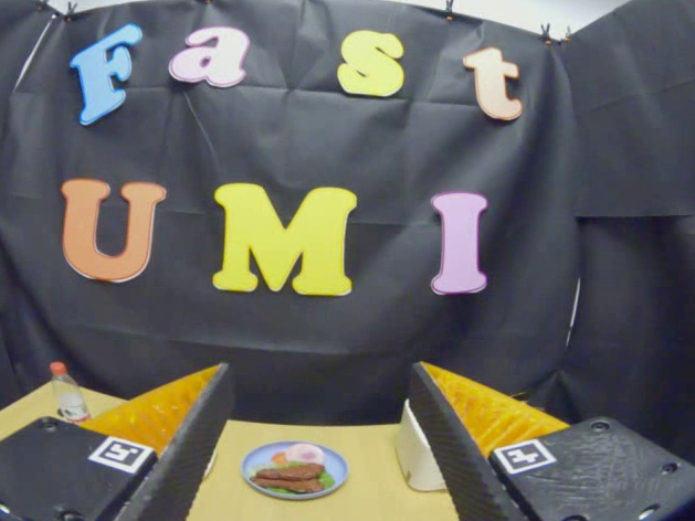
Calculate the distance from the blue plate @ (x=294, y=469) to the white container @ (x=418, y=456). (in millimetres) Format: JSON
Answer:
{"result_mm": 234}
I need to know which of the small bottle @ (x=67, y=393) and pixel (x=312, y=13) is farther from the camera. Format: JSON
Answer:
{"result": "pixel (x=312, y=13)"}
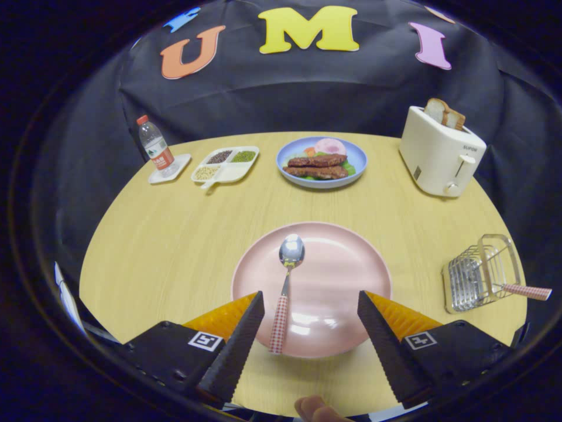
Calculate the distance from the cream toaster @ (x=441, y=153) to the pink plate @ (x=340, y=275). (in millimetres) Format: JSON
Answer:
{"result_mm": 304}
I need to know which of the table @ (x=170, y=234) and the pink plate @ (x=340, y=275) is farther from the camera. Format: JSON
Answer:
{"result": "table"}
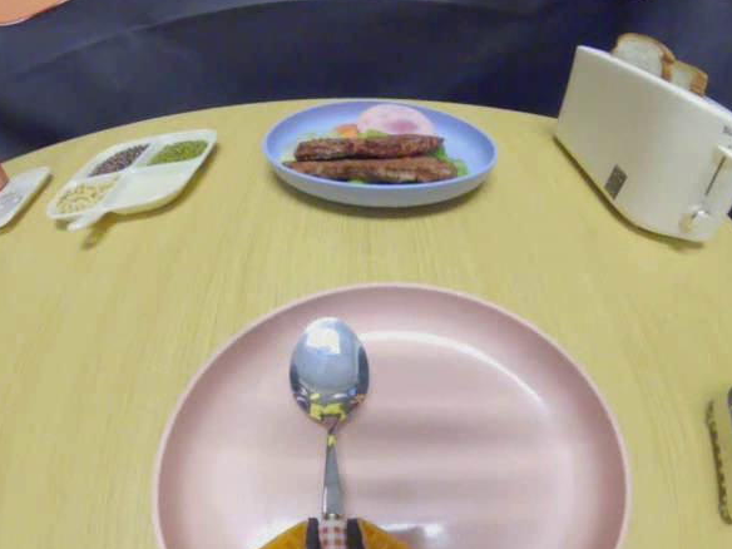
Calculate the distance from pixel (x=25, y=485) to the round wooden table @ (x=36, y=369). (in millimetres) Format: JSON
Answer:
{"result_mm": 91}
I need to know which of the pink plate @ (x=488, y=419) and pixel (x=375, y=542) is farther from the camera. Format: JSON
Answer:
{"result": "pink plate @ (x=488, y=419)"}
